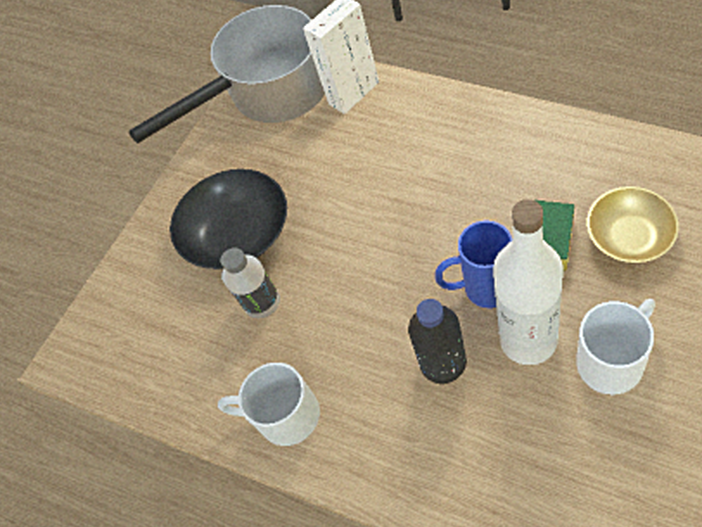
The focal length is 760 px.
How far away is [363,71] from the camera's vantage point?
47.30 inches

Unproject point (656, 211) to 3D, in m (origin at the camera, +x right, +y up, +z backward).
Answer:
(0.423, 0.072, -1.007)

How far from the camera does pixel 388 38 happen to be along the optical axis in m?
2.619

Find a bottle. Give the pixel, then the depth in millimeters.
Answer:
(249, 284), 997 millimeters

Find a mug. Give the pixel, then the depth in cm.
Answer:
[614,344], 93.8 cm

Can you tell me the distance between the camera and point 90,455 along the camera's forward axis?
2072 mm

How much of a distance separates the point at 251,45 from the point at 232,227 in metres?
0.347

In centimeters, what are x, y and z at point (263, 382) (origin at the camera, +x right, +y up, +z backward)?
(-10.7, -14.9, -97.3)

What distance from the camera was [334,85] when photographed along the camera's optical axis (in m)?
1.172

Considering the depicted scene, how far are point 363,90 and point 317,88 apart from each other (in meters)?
0.075

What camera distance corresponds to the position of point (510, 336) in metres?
0.897

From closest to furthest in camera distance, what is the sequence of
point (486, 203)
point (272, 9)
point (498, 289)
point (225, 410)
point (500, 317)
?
point (498, 289)
point (500, 317)
point (225, 410)
point (486, 203)
point (272, 9)

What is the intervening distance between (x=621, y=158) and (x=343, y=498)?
619mm

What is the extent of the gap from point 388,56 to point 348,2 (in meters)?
1.508

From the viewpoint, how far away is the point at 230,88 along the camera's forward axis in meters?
1.210

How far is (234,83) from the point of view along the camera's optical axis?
1184 mm

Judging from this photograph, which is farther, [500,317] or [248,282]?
[248,282]

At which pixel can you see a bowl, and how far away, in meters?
(229,216), 1.164 meters

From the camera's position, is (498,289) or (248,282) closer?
(498,289)

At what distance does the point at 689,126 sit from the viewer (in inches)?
86.22
